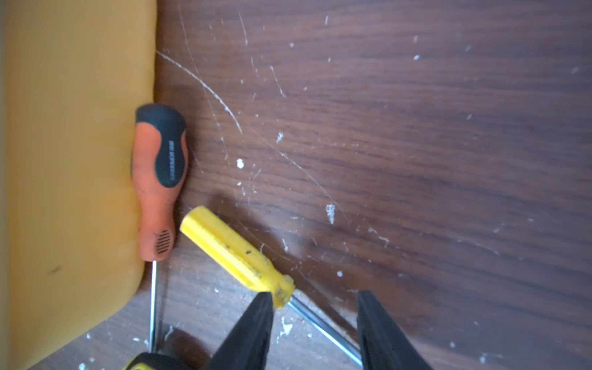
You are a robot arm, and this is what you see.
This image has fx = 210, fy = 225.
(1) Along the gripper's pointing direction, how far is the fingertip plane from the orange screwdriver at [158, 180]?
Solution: 3.6 cm.
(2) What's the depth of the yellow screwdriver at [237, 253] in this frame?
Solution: 10.6 cm.
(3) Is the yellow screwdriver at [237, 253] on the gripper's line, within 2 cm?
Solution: No.
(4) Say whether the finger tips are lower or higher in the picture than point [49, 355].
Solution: Higher.
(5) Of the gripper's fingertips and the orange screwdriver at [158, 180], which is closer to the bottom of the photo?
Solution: The gripper's fingertips.
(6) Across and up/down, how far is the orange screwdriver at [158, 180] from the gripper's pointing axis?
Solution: Left by 7.9 cm and up by 4.2 cm.
